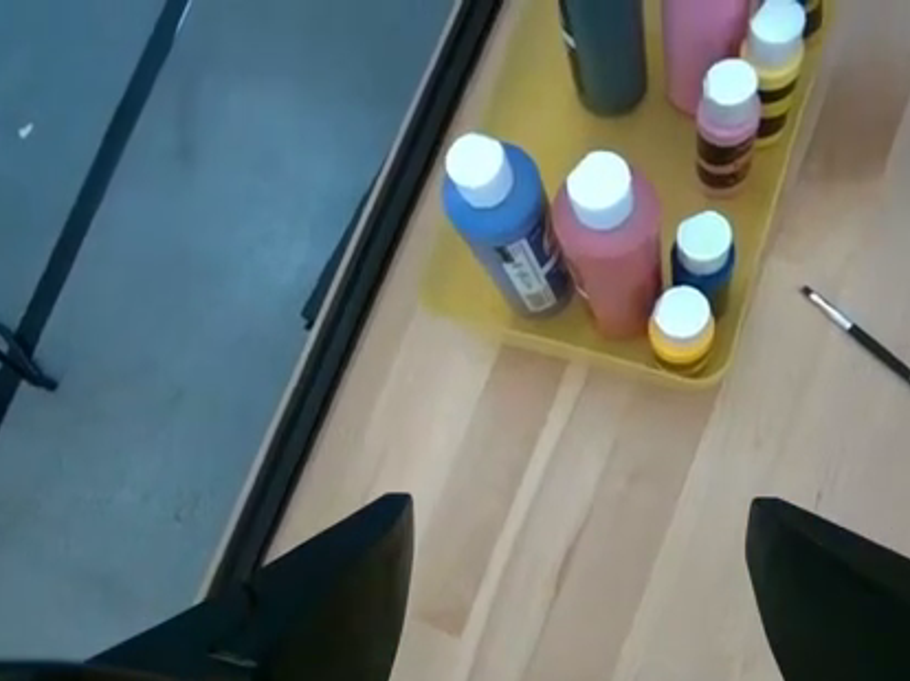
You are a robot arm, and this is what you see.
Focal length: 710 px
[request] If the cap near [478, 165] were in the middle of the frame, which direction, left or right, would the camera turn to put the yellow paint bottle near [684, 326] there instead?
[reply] right
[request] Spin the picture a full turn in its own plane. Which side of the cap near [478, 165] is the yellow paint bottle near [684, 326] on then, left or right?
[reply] right
